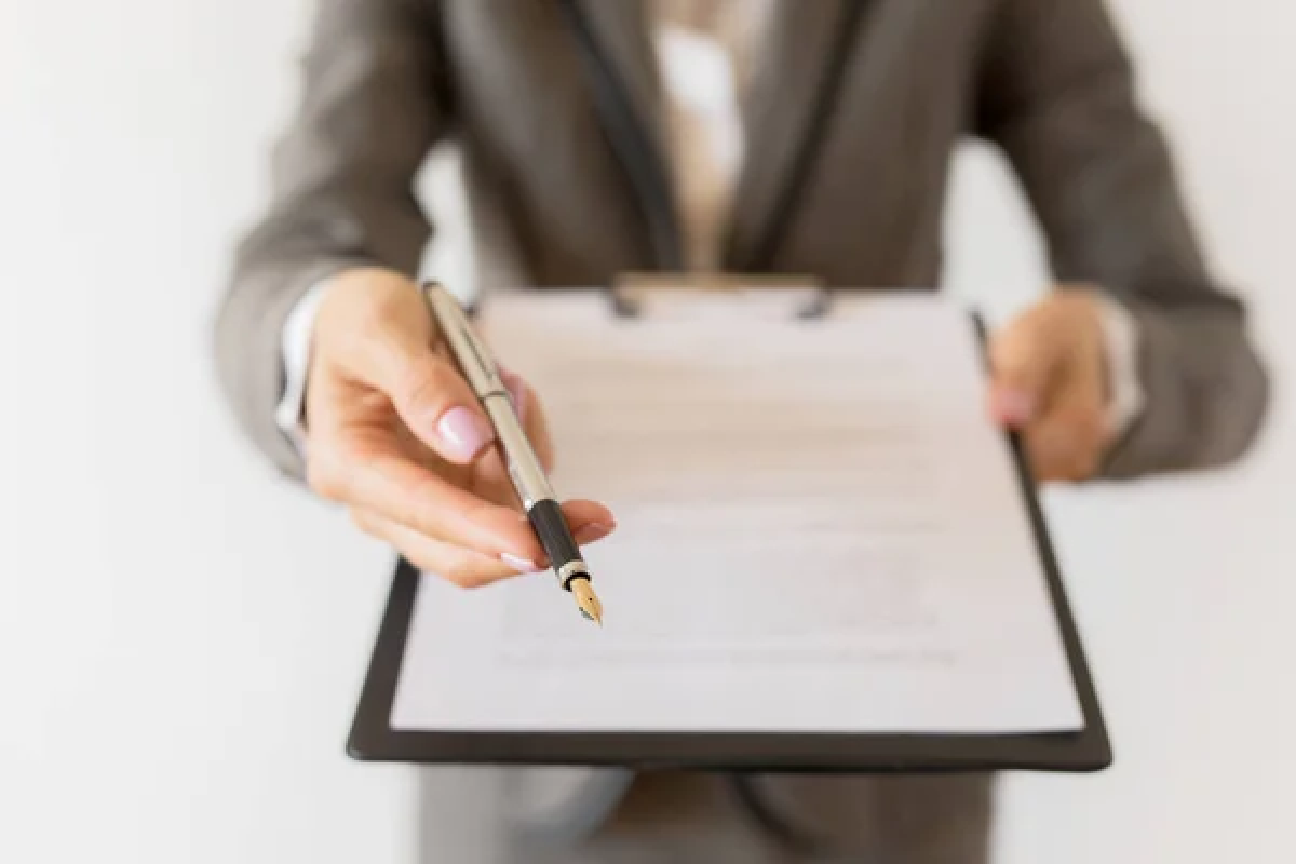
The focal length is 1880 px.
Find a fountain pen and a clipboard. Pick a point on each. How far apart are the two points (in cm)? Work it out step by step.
Fountain pen: pixel (515, 448), depth ≈ 55.5 cm
Clipboard: pixel (741, 744), depth ≈ 57.2 cm
Difference in the image plane ≈ 11.3 cm
Depth difference = 57.2 - 55.5 = 1.7 cm
Straight-line distance = √(difference in the image plane² + depth difference²) = √(11.3² + 1.7²) = 11.4 cm
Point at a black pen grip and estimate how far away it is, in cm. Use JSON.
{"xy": [554, 534], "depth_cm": 51.9}
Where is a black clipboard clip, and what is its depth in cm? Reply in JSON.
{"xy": [718, 284], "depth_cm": 77.7}
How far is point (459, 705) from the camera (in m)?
0.58
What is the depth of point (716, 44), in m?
0.84
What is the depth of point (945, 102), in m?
0.81
